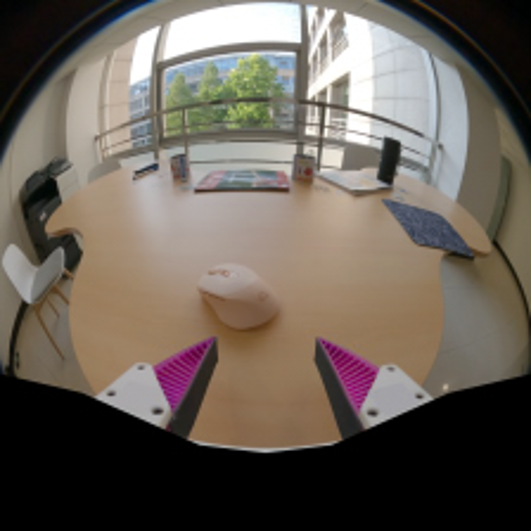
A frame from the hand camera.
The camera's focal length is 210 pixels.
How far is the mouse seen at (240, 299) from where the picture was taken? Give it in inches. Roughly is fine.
9 inches
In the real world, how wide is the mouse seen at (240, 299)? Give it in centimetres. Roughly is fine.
6 centimetres
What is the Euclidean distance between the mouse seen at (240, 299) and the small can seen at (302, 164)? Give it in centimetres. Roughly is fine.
51 centimetres
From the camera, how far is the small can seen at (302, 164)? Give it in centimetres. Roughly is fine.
58 centimetres
